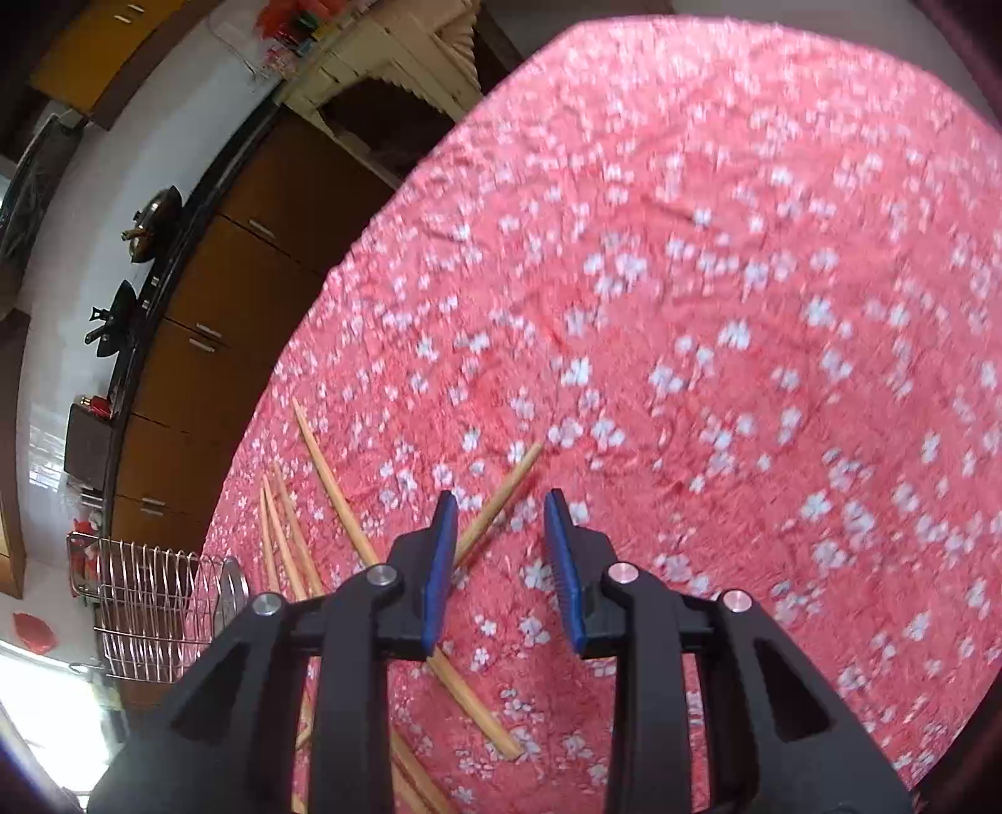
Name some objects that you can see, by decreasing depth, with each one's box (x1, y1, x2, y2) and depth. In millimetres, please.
1. brown wooden cabinet: [133, 320, 271, 453]; 1025 mm
2. brown wooden cabinet: [167, 217, 322, 367]; 1008 mm
3. brown wooden cabinet: [220, 111, 392, 275]; 993 mm
4. wooden chopstick: [263, 477, 308, 601]; 196 mm
5. wooden chopstick: [272, 461, 326, 596]; 190 mm
6. wooden chopstick: [454, 441, 544, 567]; 148 mm

